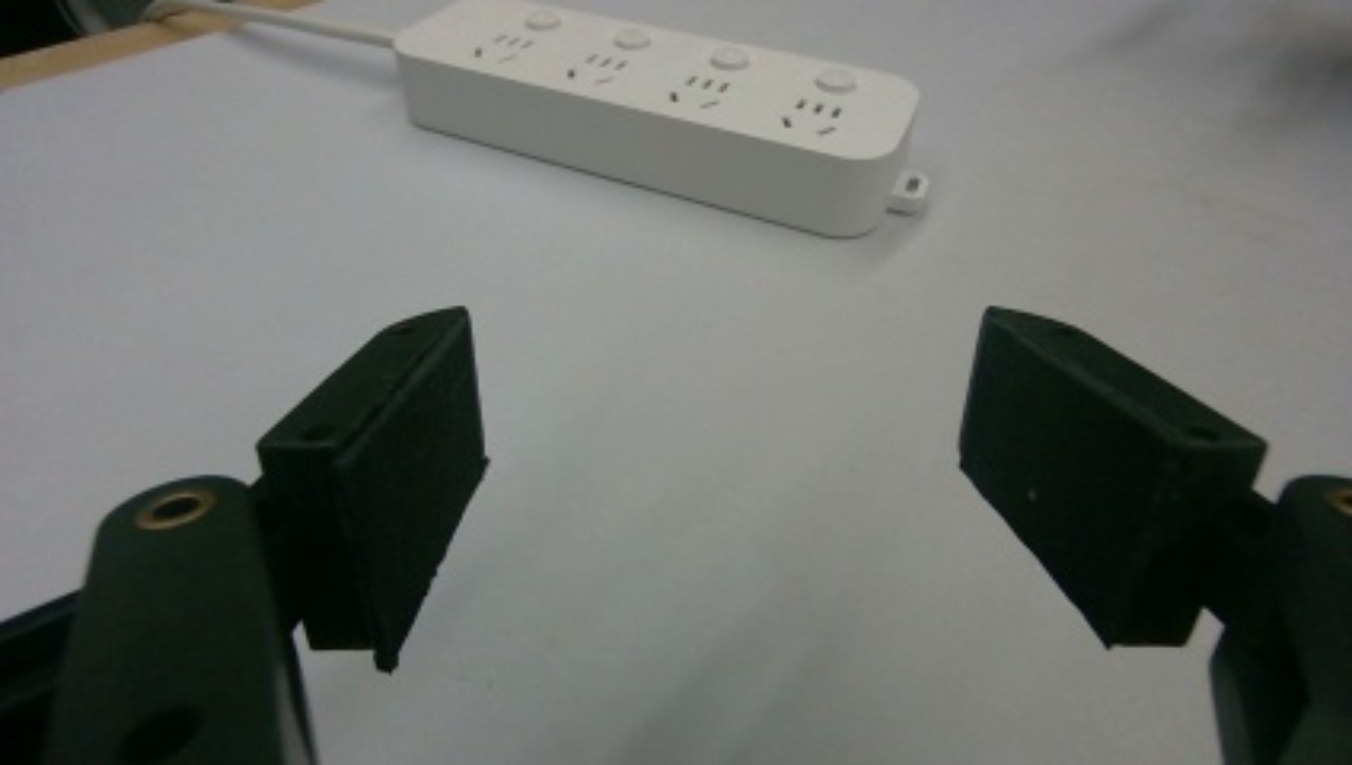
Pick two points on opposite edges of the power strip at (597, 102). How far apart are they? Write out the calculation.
Physical size ~ 19.6 cm
Opposite edges: (401, 63), (901, 163)
Size in pixels = sqrt((901 - 401)**2 + (163 - 63)**2) = 510 px
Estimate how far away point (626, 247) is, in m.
0.240
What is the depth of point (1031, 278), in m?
0.229
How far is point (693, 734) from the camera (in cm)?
13.4
